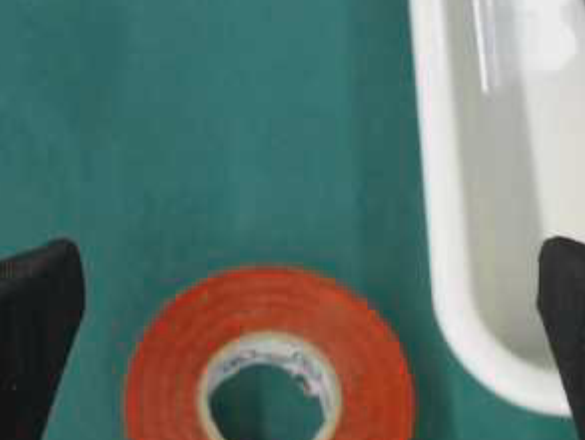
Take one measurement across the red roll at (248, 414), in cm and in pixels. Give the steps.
Physical size ≈ 7.2 cm
Edge pixels: (124, 414), (412, 414)
Size in pixels = 412 − 124 = 288 px
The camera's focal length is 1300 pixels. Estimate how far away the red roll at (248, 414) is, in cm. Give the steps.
Distance = focal length × physical size / size in pixels = 1300 × 7.2 / 288 = 32.5 cm
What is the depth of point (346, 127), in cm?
38.3
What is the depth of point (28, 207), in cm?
36.1
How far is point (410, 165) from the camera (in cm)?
38.0
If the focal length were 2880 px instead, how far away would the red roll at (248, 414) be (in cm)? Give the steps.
Distance = focal length × physical size / size in pixels = 2880 × 7.2 / 288 = 72.0 cm
